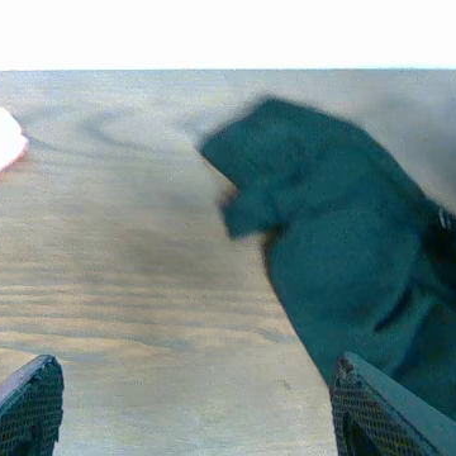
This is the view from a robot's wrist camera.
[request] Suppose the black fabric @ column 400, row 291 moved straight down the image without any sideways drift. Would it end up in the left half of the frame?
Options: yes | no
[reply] no
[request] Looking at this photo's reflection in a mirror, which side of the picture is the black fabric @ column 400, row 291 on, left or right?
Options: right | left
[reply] left
